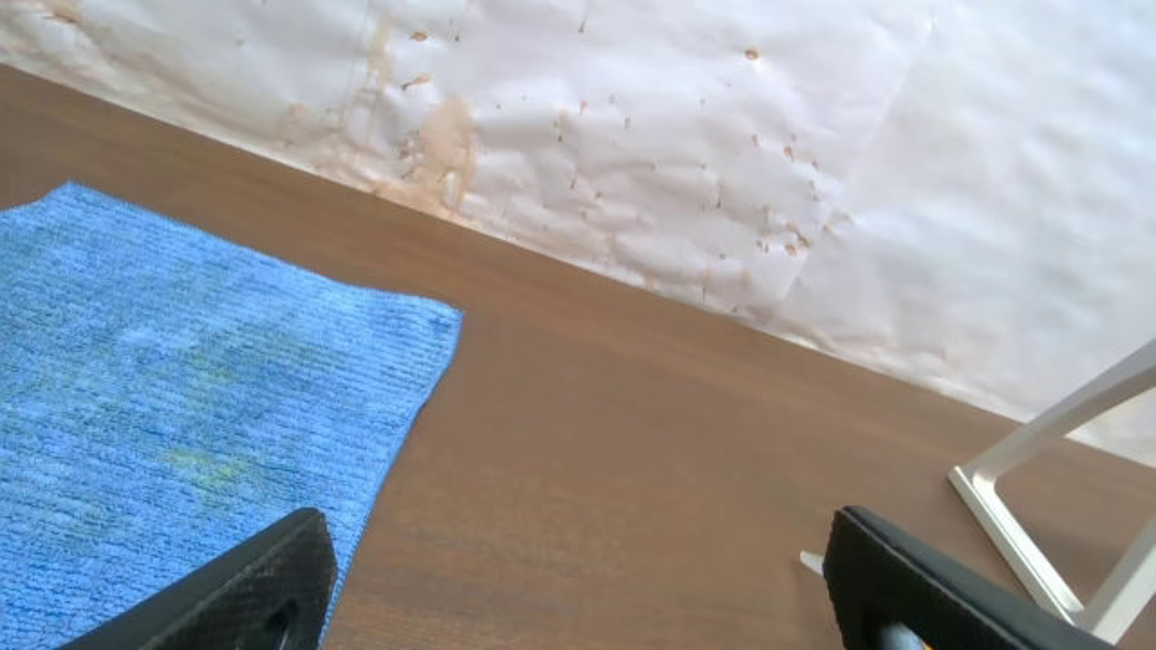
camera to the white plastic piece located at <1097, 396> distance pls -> 0.413 metres
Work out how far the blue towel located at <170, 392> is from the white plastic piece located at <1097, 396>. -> 0.594 metres
